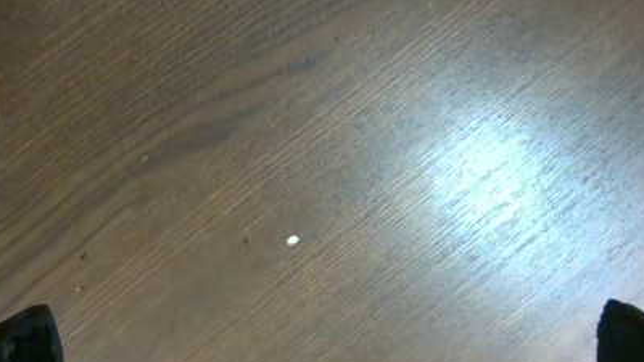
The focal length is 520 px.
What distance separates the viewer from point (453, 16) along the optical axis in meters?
0.238

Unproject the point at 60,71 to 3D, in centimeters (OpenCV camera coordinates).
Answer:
(-10.1, -4.2, 19.7)

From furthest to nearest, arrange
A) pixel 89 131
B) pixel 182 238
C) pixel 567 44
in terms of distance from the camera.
pixel 567 44 → pixel 182 238 → pixel 89 131

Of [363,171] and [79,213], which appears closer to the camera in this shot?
[79,213]

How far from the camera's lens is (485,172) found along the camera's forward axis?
0.877 ft

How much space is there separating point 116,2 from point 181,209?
8.9 cm

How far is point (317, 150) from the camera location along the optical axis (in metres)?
0.238

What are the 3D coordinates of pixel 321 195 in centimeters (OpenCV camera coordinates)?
(0.0, 0.6, 24.5)

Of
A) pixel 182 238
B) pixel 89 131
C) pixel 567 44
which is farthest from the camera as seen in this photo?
pixel 567 44

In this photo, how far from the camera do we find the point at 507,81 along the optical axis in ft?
0.838

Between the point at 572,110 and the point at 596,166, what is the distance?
38mm

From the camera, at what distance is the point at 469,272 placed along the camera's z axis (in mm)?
282

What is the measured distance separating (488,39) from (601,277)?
0.163 m

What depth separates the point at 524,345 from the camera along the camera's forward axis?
309 millimetres

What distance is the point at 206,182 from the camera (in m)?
0.227

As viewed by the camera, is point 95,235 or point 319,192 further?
point 319,192

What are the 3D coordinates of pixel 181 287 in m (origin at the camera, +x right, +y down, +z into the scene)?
(-0.064, 0.048, 0.238)

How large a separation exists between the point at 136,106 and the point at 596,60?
0.743 feet

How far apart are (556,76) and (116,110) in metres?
0.210

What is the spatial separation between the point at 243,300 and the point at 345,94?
107 millimetres

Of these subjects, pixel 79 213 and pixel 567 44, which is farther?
pixel 567 44

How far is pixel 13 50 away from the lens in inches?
7.50

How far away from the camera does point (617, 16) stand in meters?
0.263
